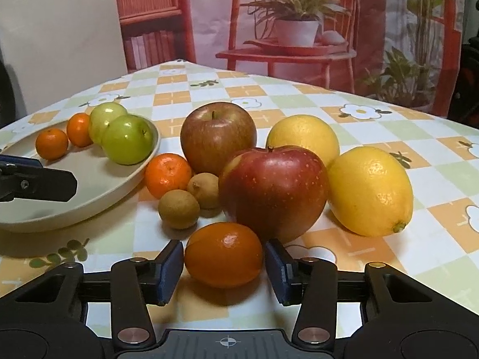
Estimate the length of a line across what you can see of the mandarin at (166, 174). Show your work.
True span ≈ 3.6 cm
Edge pixels: (144, 182), (190, 166)
Span in the image = √((190 − 144)² + (182 − 166)²) = 49 px
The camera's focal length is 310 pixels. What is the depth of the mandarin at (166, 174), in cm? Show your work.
Distance from the camera = focal length × true span / span in the image = 310 × 3.6 / 49 = 22.8 cm
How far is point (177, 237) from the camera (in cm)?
20.2
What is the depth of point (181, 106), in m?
0.41
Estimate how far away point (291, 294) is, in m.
0.10
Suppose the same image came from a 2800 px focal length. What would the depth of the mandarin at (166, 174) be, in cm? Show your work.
Distance from the camera = focal length × true span / span in the image = 2800 × 3.6 / 49 = 205.7 cm
